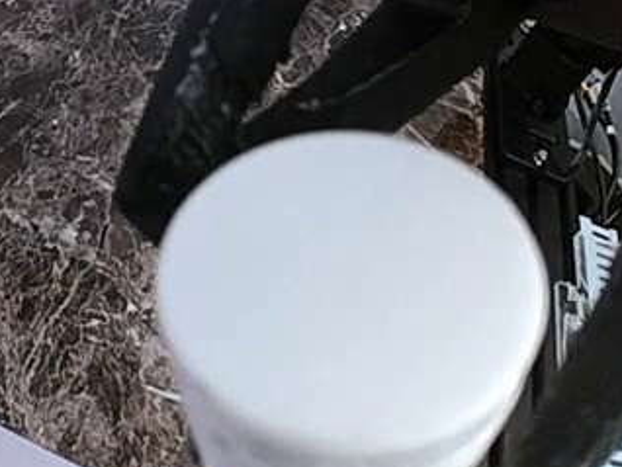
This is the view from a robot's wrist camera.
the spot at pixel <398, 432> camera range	34 mm
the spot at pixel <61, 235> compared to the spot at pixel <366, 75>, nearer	the spot at pixel <366, 75>
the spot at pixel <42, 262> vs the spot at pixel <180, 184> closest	the spot at pixel <180, 184>
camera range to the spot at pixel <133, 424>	301 mm
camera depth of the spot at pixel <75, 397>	297 mm
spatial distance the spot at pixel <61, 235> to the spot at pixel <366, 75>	279 mm
